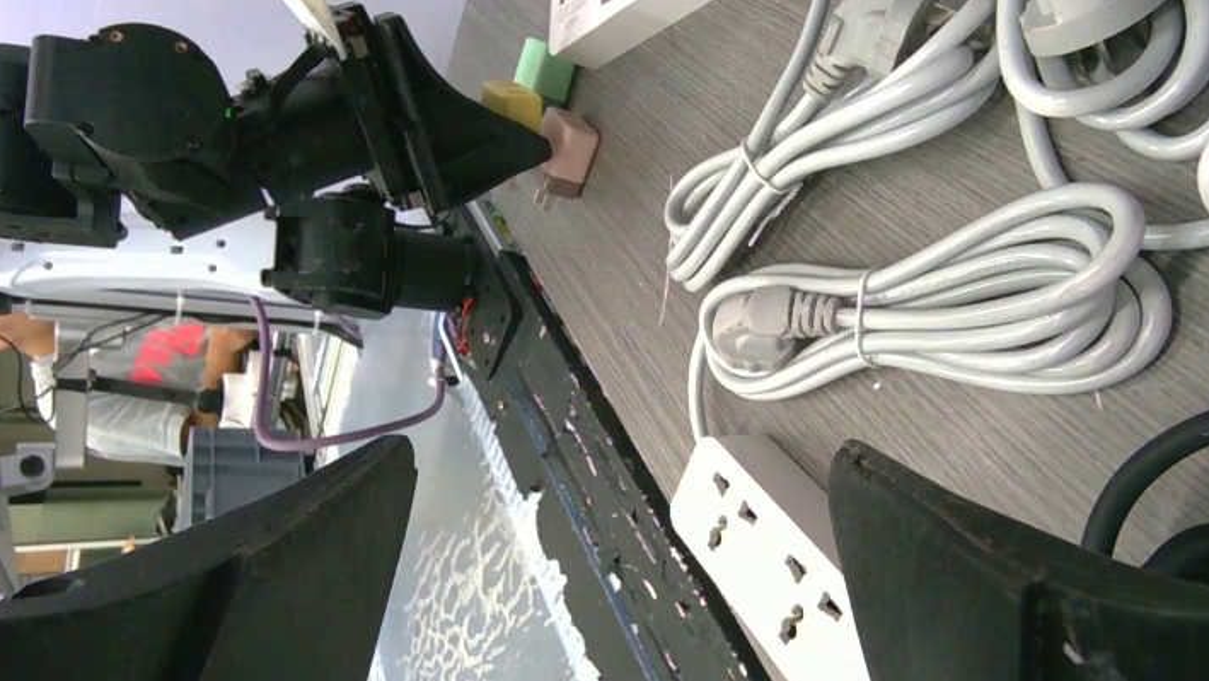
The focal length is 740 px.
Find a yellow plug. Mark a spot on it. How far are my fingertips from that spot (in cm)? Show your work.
Where the fingertips would meet: at (615, 452), depth ~ 14.9 cm
Yellow plug: at (510, 101), depth ~ 44.2 cm
Forward = object depth - fingertip depth = 44.2 - 14.9 = 29.3 cm
Right of the fingertips ~ -6.9 cm
Down from the fingertips ~ -17.4 cm
Straight-line distance = sqrt(forward**2 + right**2 + down**2) = sqrt(29.3**2 + (-6.9)**2 + (-17.4)**2) = 34.8 cm
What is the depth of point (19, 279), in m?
0.497
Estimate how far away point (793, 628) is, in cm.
26.7
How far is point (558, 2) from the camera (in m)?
0.451
